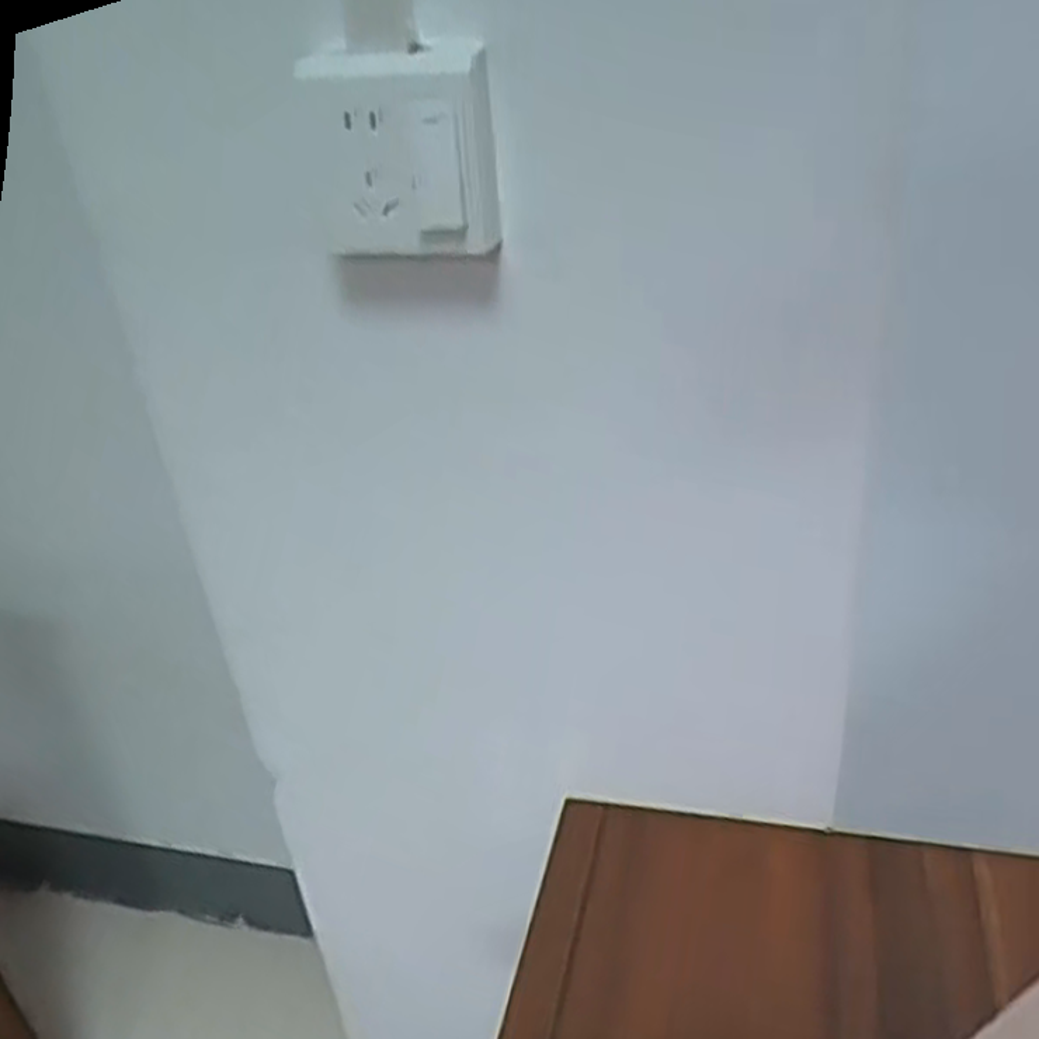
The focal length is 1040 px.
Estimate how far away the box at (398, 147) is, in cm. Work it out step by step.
Endpoints: (431, 39), (431, 256)
True span ≈ 10.3 cm
Apparent span = 256 - 39 = 217 px
Distance from the camera = focal length · true span / apparent span = 1040 · 10.3 / 217 = 49.4 cm
